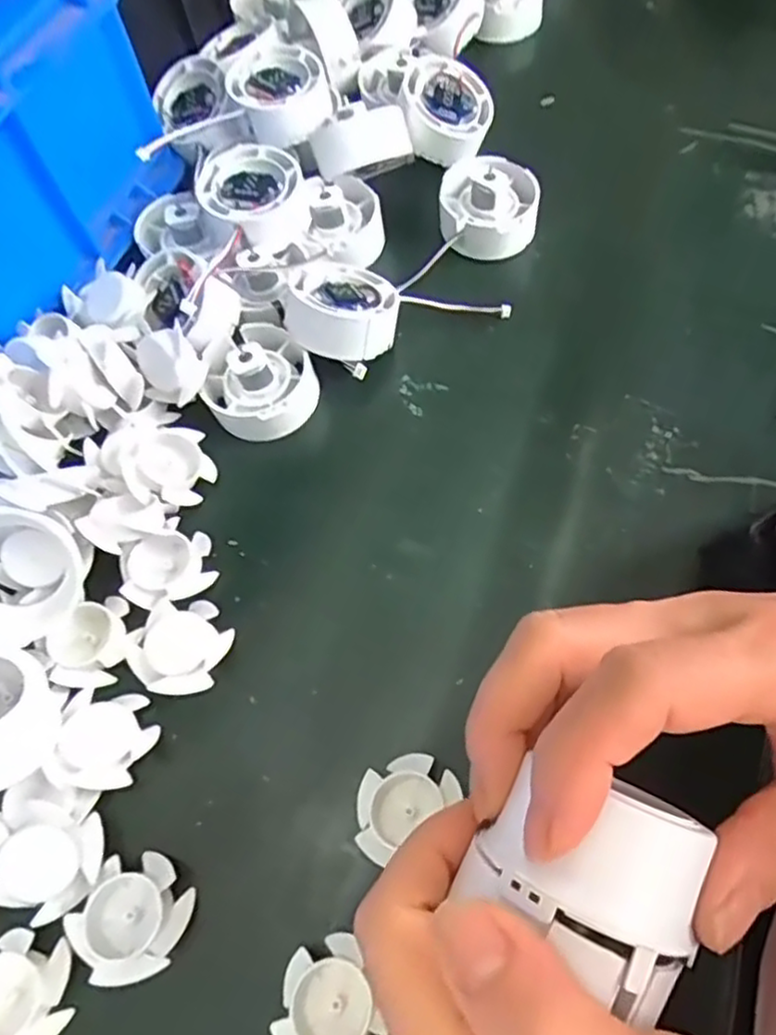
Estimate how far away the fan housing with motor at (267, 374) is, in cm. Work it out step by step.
Endpoints: (225, 344), (304, 425)
True span ≈ 5.6 cm
Span in the image = sqrt((304 - 225)^2 + (425 - 344)^2) = 113 px
Focal length ≈ 690 px
Distance from the camera = focal length * true span / span in the image = 690 * 5.6 / 113 = 34.2 cm
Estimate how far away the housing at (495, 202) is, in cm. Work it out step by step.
Endpoints: (489, 155), (489, 262)
True span ≈ 6.0 cm
Span in the image = 262 - 155 = 107 px
Distance from the camera = focal length * true span / span in the image = 690 * 6.0 / 107 = 38.7 cm
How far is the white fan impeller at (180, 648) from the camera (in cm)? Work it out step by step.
Endpoints: (126, 646), (232, 646)
True span ≈ 4.5 cm
Span in the image = 232 - 126 = 106 px
Distance from the camera = focal length * true span / span in the image = 690 * 4.5 / 106 = 29.3 cm
